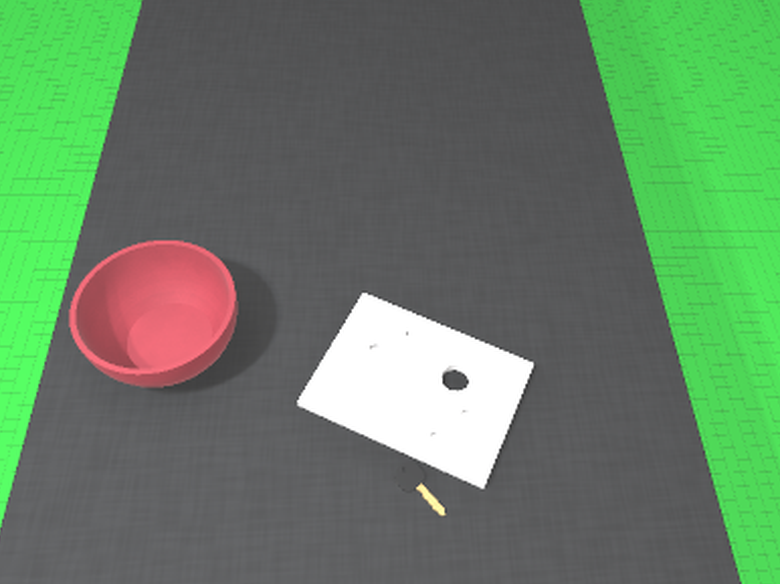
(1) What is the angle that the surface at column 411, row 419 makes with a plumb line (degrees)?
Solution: ~90 deg.
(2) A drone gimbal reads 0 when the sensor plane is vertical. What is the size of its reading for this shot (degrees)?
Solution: ~57 deg.
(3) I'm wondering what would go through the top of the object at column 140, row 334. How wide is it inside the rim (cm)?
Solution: ~11 cm.
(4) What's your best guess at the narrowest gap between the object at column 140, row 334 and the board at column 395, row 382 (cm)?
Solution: ~7 cm.
